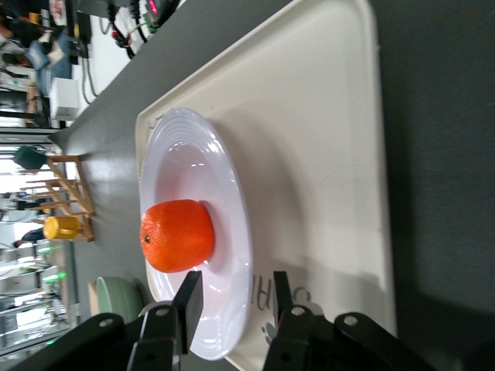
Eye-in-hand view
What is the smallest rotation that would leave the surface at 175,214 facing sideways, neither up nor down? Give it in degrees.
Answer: 4°.
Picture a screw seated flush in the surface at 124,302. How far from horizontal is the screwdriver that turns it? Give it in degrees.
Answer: 23°.
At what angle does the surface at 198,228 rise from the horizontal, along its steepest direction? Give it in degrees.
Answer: 84°.
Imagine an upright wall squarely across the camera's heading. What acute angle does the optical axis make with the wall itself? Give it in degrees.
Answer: 54°.
